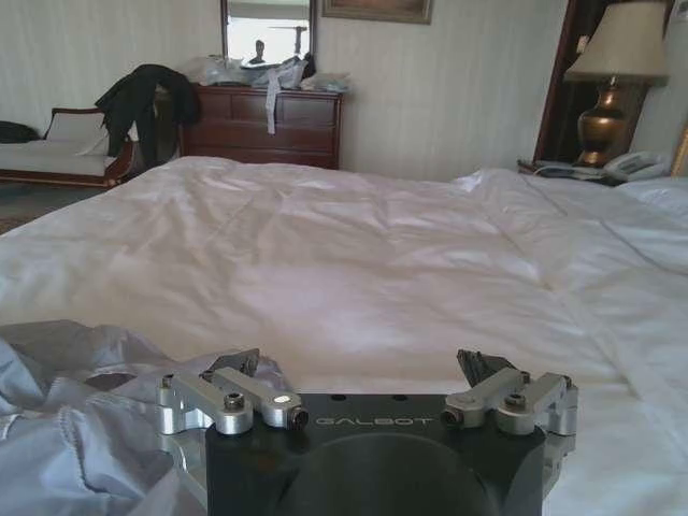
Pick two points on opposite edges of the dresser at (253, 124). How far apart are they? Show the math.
True span ≈ 100.7 cm
Edge pixels: (199, 121), (339, 131)
Apparent span = √((339 − 199)² + (131 − 121)²) = 140 px
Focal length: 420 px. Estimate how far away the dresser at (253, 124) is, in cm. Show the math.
Distance = focal length × true span / apparent span = 420 × 100.7 / 140 = 302.1 cm
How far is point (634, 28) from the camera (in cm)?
182.8
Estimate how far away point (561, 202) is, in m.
1.108
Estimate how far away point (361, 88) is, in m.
3.303
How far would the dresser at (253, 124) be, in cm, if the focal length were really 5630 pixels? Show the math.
Distance = focal length × true span / apparent span = 5630 × 100.7 / 140 = 4049.6 cm
